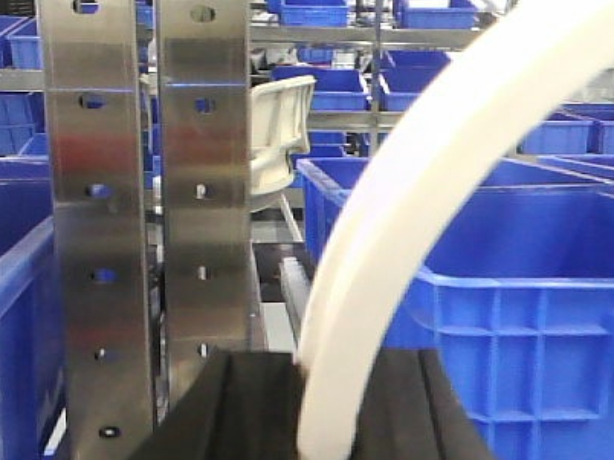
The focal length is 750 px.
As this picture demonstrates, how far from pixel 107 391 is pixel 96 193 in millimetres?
121

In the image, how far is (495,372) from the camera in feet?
1.41

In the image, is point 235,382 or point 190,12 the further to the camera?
point 190,12

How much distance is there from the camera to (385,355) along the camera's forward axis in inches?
4.08

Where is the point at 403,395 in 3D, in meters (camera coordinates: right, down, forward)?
(0.012, 0.020, 0.095)

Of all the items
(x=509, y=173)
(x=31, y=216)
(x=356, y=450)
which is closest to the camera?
(x=356, y=450)

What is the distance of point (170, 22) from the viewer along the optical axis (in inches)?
14.84

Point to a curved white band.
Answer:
(480, 112)

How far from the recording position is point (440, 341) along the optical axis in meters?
0.43

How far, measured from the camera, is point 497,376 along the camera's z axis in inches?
16.89

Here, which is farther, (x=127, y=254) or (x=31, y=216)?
(x=31, y=216)

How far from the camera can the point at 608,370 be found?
0.41 metres

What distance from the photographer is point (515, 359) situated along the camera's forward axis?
1.409 feet

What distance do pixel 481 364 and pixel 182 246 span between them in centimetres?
18.2

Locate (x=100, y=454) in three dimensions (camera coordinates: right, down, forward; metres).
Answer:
(-0.121, 0.131, 0.452)

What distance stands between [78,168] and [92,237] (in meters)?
0.04

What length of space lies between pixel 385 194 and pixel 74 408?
15.48 inches

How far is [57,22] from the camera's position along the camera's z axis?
36.9 centimetres
